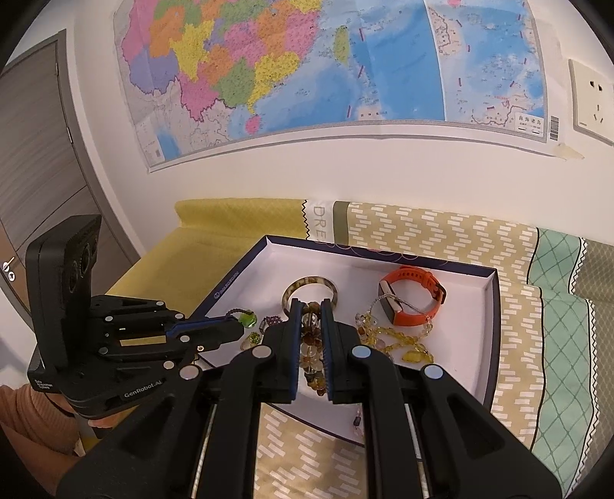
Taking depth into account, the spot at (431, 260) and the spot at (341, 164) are 17.7 cm apart.
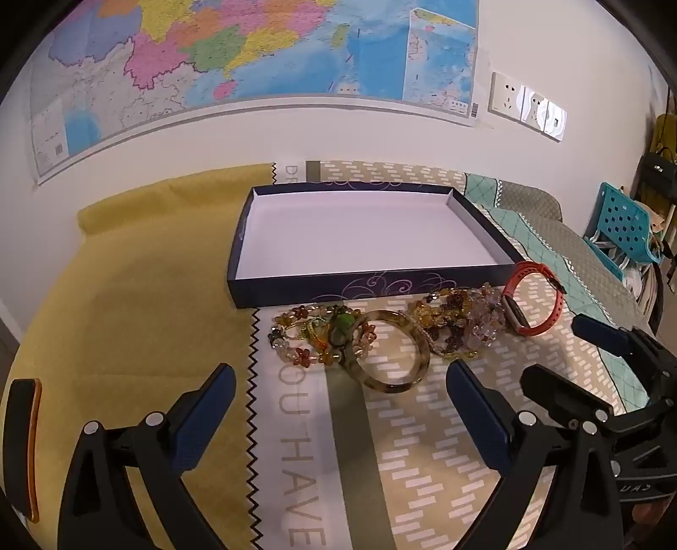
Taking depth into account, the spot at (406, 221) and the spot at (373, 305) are 15.3 cm apart.
